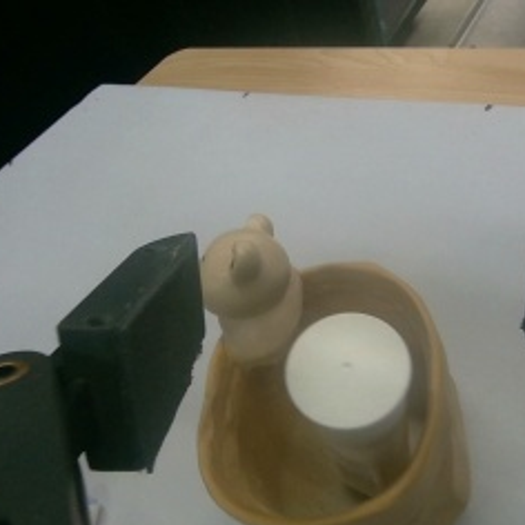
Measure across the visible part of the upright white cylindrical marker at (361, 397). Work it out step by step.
True size ~ 2.3 cm
Endpoints: (317, 427), (410, 365)
Apparent size = sqrt((410 - 317)**2 + (427 - 365)**2) = 112 px
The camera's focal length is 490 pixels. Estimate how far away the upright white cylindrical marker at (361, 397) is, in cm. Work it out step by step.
Depth = focal length * true size / apparent size = 490 * 2.3 / 112 = 10.1 cm
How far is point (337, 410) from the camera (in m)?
0.098
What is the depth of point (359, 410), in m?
0.097
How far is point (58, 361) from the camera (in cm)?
6.9
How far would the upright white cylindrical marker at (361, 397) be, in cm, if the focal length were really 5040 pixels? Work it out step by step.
Depth = focal length * true size / apparent size = 5040 * 2.3 / 112 = 103.5 cm
